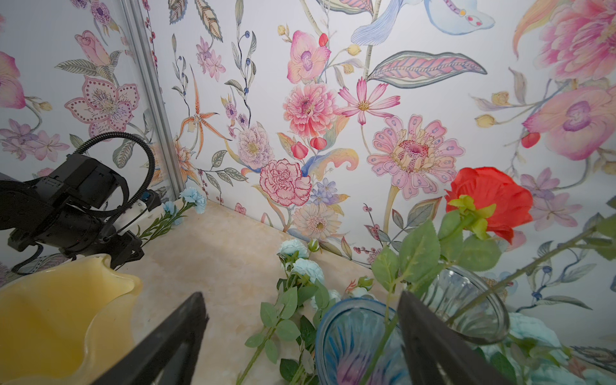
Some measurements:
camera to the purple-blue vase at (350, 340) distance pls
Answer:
About 215 millimetres.
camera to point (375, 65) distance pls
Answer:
About 368 millimetres.
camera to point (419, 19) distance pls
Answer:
About 319 millimetres.
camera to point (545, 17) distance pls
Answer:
About 267 millimetres.
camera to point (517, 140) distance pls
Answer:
About 323 millimetres.
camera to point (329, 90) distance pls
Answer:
About 418 millimetres.
